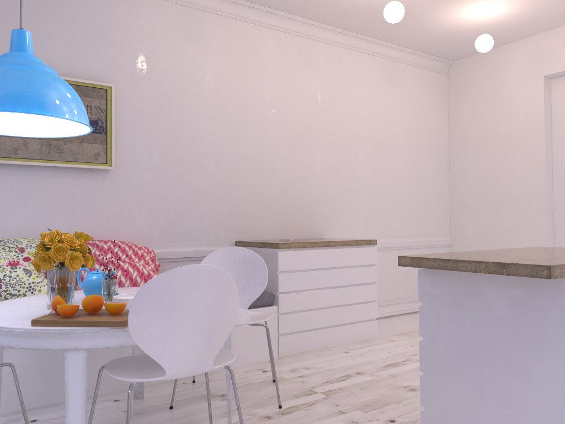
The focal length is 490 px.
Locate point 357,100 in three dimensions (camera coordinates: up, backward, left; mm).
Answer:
(1160, -5105, -780)

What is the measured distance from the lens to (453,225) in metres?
5.90

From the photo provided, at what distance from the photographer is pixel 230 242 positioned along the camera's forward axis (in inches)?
166

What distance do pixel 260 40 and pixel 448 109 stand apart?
2721mm

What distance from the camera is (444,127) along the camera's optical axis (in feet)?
19.4

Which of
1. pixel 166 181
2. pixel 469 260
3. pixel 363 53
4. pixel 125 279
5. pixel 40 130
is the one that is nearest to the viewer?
pixel 469 260

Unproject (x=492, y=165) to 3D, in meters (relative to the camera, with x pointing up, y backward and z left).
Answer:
(0.52, -5.48, -2.36)

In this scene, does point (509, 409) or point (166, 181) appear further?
point (166, 181)

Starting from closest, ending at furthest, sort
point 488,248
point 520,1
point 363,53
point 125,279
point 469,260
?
point 469,260
point 125,279
point 520,1
point 363,53
point 488,248

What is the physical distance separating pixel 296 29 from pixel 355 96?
0.93 meters

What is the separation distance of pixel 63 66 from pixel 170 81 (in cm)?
80

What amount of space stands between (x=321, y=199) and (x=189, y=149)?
144 cm

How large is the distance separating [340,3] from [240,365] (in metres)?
3.16

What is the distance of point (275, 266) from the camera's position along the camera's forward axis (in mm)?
3679

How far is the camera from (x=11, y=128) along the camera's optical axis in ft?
7.54

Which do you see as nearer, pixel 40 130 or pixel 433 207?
pixel 40 130

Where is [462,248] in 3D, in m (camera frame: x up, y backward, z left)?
(-0.43, -5.80, -2.13)

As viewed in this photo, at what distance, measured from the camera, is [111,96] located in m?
3.60

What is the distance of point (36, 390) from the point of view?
2.66m

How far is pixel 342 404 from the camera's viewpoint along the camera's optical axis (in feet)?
8.75

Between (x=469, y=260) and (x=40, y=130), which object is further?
(x=40, y=130)

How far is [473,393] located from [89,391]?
6.84 feet

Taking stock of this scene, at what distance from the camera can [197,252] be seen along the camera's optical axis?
13.2 feet
